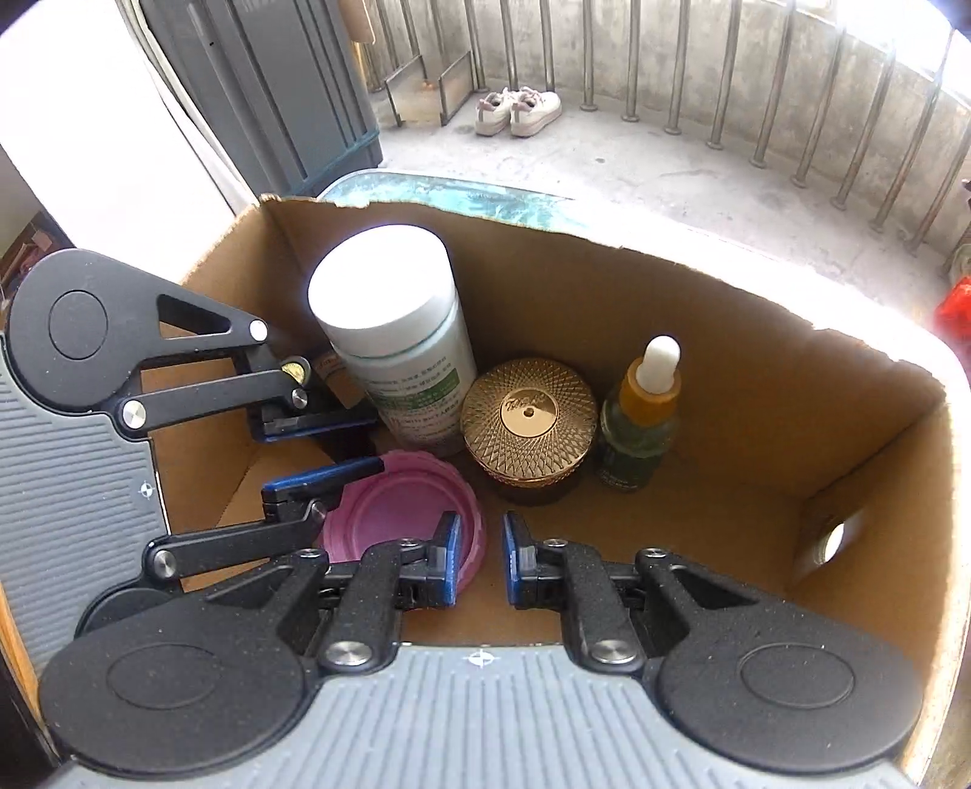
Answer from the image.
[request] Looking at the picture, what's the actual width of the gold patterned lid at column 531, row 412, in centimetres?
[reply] 5.9 centimetres
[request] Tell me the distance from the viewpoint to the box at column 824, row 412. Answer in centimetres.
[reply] 14.5 centimetres
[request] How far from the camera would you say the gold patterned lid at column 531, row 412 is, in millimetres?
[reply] 194 millimetres
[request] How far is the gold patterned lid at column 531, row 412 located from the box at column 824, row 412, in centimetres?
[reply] 12.8 centimetres
